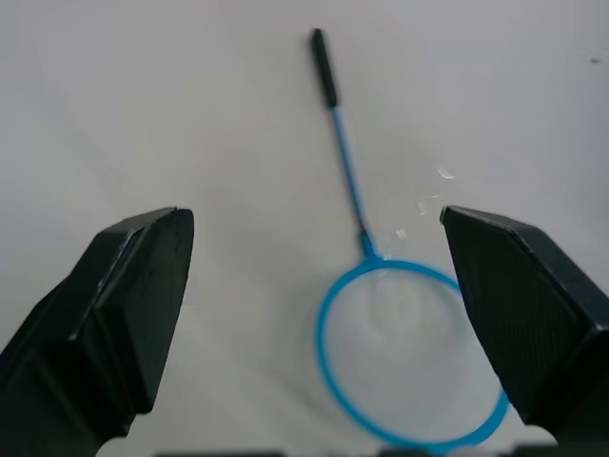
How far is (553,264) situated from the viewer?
6.4cm

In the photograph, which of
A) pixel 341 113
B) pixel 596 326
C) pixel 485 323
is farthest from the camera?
pixel 341 113

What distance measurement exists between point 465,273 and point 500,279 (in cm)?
1.5

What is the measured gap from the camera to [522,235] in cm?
7.1

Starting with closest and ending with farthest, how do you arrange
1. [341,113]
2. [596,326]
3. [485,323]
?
[596,326] < [485,323] < [341,113]

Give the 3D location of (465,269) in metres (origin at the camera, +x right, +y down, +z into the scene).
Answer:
(0.038, 0.010, 0.088)

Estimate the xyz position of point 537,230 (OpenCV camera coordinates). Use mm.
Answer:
(46, 1, 72)

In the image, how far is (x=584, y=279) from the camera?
6.2 centimetres

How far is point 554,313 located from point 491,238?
0.068ft

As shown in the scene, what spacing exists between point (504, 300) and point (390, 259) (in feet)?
0.304

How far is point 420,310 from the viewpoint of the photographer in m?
0.159

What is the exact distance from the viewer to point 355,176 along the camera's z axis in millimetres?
171

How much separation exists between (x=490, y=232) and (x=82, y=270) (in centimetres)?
7.8

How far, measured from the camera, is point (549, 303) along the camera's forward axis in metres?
0.061

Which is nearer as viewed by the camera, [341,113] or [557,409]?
[557,409]

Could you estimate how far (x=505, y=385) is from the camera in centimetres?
7.3

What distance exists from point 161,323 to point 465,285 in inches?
2.68

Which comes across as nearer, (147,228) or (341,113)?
(147,228)

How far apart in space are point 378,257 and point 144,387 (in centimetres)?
11.6

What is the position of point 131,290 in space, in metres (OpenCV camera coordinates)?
(-0.028, 0.011, 0.062)

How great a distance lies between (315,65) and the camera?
0.186m

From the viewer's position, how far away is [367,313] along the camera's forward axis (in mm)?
160
